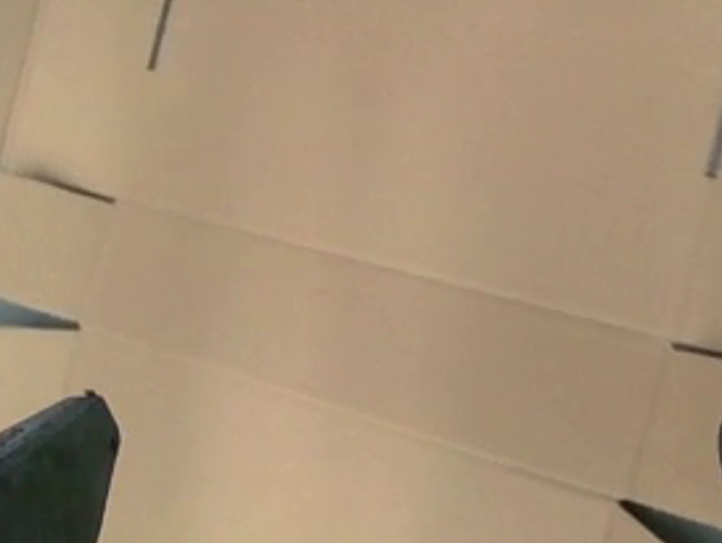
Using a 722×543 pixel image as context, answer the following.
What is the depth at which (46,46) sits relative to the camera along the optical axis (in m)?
0.508

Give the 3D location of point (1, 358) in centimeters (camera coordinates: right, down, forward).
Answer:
(-16.8, 4.1, 49.9)

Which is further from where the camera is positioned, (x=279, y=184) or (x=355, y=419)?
(x=279, y=184)

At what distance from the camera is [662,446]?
362 mm

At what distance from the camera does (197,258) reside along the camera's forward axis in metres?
0.457

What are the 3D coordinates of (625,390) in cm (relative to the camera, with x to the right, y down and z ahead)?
(9.6, 4.3, 37.0)

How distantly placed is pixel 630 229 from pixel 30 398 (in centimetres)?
28.5

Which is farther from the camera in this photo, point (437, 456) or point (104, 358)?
point (104, 358)

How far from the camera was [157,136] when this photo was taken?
0.473 metres

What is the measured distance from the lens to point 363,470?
1.352 feet

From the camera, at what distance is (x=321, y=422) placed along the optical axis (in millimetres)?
423

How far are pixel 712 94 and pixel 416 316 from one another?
0.140m

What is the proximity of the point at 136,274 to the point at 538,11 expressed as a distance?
209 mm

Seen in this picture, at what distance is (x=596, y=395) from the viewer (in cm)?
37.5

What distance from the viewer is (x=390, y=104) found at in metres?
0.424

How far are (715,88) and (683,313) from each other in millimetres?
82

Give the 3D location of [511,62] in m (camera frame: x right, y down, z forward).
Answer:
(0.059, -0.082, 0.403)

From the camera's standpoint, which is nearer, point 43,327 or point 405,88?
point 405,88

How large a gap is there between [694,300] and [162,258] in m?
0.231

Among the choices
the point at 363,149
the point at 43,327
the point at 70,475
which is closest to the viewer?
the point at 70,475

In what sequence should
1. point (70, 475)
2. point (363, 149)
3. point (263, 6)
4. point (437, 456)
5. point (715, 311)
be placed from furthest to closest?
point (263, 6) → point (363, 149) → point (437, 456) → point (715, 311) → point (70, 475)

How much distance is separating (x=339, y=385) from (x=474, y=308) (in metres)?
0.065

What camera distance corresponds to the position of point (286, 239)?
1.440 feet
